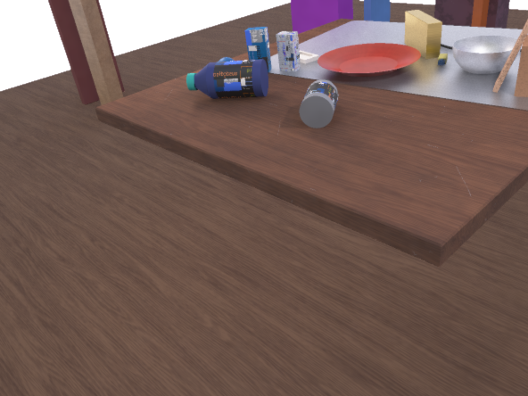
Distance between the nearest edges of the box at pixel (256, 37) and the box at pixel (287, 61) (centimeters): 2.0
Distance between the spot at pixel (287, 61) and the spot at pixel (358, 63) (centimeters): 13.7
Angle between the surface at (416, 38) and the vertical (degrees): 0
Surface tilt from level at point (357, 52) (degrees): 21
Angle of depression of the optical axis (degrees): 31
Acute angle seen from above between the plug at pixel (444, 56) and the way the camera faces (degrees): 27
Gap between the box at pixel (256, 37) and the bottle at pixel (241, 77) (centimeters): 9.4
